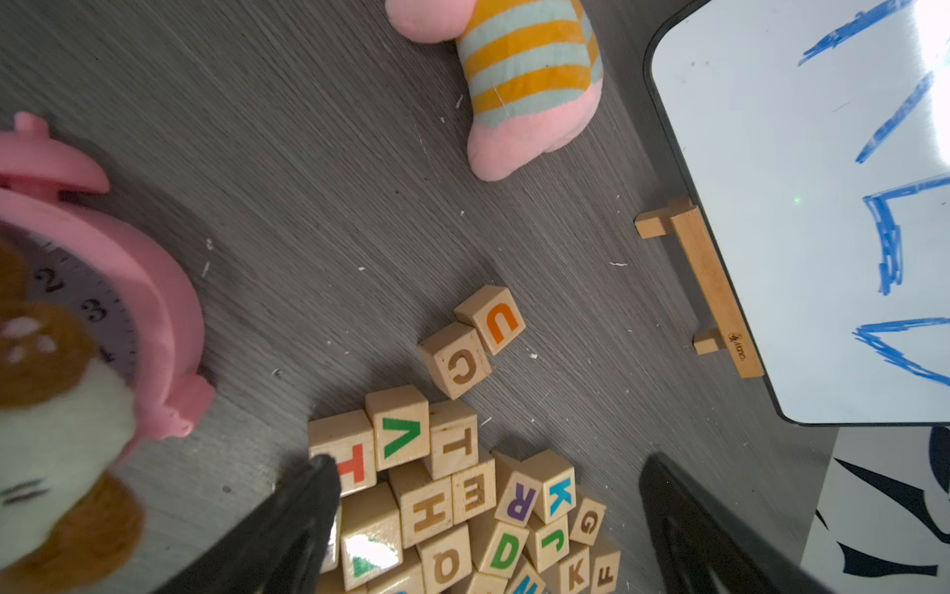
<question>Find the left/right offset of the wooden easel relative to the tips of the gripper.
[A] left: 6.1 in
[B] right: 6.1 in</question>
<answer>[B] right: 6.1 in</answer>
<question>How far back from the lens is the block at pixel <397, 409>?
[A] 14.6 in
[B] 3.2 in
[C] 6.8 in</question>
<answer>[C] 6.8 in</answer>
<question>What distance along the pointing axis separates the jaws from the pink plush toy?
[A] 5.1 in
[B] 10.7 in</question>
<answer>[A] 5.1 in</answer>
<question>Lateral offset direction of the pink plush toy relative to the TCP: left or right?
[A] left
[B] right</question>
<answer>[B] right</answer>
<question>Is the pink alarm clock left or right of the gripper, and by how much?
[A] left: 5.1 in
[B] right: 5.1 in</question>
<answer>[A] left: 5.1 in</answer>
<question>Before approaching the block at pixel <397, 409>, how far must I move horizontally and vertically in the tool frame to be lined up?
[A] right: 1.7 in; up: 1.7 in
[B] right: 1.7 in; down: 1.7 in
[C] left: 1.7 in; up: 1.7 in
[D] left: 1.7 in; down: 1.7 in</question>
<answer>[D] left: 1.7 in; down: 1.7 in</answer>
